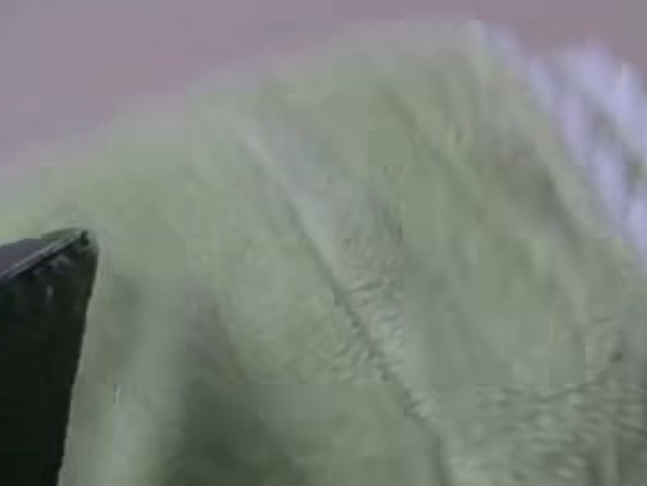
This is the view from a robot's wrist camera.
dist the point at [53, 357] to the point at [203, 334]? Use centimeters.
approximately 5 centimeters

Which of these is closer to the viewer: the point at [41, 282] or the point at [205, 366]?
the point at [41, 282]

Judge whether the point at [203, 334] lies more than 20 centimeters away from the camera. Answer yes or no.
no

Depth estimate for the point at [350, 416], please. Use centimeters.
approximately 12 centimeters

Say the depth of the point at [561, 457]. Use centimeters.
approximately 11 centimeters

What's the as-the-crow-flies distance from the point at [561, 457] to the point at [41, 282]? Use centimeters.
approximately 7 centimeters

